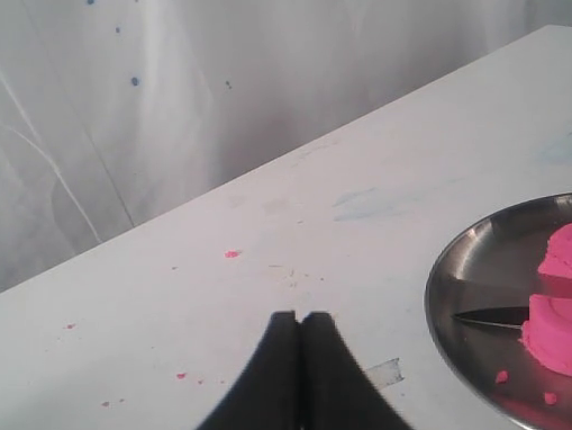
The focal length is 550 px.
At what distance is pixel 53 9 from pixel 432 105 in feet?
1.59

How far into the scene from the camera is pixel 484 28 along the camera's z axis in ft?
2.81

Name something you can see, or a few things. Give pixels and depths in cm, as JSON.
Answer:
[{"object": "plate", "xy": [444, 281], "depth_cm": 45.3}]

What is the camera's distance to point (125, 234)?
67.9 cm

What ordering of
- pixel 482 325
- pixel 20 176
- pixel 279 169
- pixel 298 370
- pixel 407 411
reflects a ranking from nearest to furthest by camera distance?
pixel 298 370
pixel 407 411
pixel 482 325
pixel 20 176
pixel 279 169

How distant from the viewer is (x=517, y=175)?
56.2 cm

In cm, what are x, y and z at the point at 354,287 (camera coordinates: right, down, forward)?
(6.0, 6.4, 48.7)

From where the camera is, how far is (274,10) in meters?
0.70

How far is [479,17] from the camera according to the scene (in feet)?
2.76

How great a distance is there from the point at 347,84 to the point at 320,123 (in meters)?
0.07

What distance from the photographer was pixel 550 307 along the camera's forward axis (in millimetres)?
362

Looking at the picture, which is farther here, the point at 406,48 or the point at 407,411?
the point at 406,48

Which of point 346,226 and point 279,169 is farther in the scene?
point 279,169

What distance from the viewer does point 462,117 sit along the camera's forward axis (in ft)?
2.30

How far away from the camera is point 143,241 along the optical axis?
0.65 meters

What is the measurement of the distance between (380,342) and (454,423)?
0.299ft

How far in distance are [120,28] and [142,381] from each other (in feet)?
1.30

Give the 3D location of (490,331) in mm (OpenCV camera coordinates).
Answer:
(146, 83, 397)
